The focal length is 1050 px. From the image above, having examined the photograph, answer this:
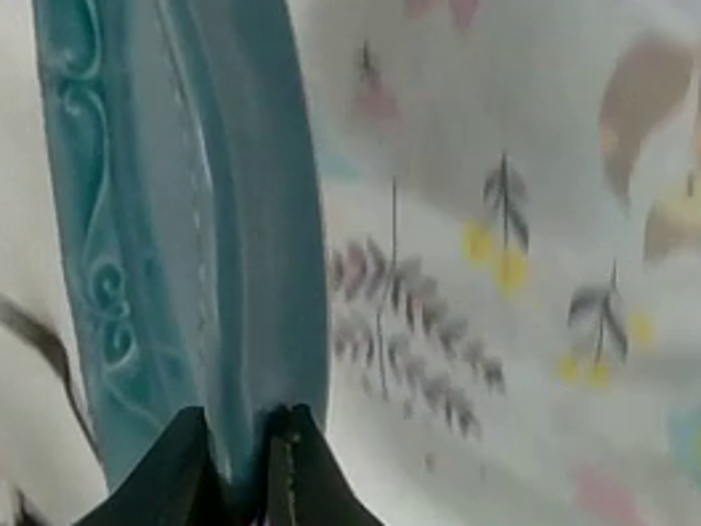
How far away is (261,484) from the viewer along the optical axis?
0.109 meters

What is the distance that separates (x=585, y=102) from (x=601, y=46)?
0.050ft

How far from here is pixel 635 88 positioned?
0.267 m

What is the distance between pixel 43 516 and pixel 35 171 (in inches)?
9.34

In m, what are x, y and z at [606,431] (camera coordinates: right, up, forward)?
(0.070, -0.047, 0.294)

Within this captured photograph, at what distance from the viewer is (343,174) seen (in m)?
0.364

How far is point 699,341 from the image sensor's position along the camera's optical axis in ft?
0.870

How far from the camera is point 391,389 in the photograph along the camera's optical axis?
36.6cm

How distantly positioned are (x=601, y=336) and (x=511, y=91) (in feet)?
0.237

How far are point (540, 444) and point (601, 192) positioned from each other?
80mm

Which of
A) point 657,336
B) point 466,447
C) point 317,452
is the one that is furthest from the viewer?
point 466,447

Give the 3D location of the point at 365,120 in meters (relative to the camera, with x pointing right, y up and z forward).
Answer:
(0.004, 0.047, 0.350)

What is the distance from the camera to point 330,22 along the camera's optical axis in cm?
35.4

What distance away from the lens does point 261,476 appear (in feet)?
0.368

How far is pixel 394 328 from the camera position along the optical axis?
0.358 meters

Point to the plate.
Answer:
(160, 123)

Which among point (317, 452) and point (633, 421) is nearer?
point (317, 452)
